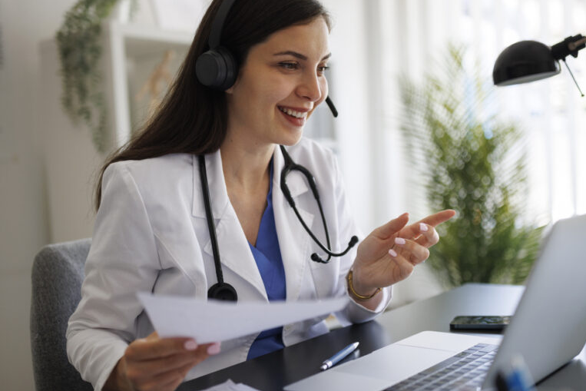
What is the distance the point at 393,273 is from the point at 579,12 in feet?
9.60

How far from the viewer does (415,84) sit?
13.5ft

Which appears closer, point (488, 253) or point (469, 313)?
point (469, 313)

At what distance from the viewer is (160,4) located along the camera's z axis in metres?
2.71

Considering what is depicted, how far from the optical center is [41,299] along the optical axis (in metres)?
1.32

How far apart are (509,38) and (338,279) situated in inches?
111

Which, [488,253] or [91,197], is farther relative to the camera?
[488,253]

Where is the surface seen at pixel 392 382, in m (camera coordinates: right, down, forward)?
(0.14, 0.26, 0.89)

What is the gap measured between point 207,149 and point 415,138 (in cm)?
261

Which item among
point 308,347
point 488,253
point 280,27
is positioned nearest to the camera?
point 308,347

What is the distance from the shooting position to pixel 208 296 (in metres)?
1.28

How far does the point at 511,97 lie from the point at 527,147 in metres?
0.32

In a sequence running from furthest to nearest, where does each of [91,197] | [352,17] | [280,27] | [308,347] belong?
[352,17] > [91,197] > [280,27] > [308,347]

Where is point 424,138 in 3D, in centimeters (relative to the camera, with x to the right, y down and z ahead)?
(77, -33, 374)

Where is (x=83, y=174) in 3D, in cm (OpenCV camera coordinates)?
(-82, -8, 252)

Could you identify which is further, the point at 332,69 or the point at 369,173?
the point at 369,173

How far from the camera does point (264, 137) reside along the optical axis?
4.83 ft

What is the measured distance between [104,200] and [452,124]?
2.65 meters

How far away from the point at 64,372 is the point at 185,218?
0.40 metres

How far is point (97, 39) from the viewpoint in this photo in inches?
94.4

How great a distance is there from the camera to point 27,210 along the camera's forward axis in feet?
8.42

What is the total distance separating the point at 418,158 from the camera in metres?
4.08

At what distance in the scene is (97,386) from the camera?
102 centimetres
